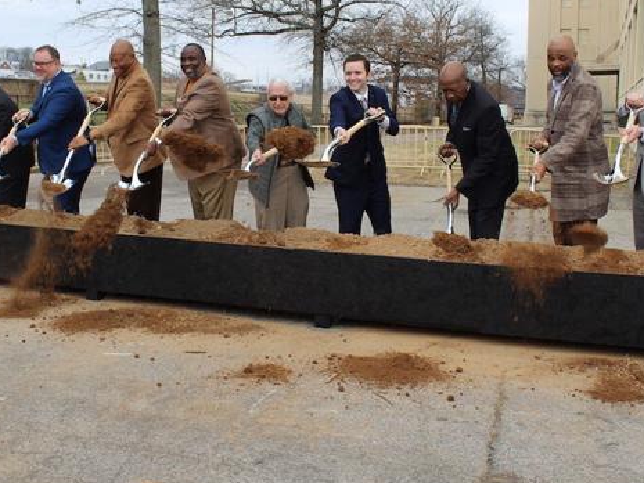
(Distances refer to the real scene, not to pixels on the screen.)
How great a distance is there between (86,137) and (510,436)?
4.12 metres

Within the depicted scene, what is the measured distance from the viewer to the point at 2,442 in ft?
11.9

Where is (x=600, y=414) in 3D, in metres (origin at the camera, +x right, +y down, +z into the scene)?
(1.27, 0.79, 4.17)

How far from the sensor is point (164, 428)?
3866mm

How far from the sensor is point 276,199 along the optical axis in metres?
6.86

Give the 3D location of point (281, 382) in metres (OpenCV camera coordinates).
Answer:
(-0.21, 0.71, 4.50)

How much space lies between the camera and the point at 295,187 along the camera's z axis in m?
6.88

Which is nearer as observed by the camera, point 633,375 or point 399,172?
point 633,375

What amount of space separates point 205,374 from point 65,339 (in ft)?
3.61

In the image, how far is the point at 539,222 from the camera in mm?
11879

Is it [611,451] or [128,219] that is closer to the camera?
[611,451]

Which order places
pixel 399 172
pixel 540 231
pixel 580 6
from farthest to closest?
pixel 580 6 → pixel 399 172 → pixel 540 231

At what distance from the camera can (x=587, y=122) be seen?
543 centimetres

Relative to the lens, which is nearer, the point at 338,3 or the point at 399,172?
the point at 399,172

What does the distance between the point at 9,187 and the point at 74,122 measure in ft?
2.70

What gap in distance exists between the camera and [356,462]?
356 centimetres

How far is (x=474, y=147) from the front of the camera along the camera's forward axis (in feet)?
19.5

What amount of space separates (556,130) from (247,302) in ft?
7.35

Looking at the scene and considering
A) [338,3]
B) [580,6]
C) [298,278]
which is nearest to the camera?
[298,278]

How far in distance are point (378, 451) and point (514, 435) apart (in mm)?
633

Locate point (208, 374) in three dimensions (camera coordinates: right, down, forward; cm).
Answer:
(-60, 70, 463)

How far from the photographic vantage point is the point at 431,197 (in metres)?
14.5

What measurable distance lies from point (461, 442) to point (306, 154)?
312cm
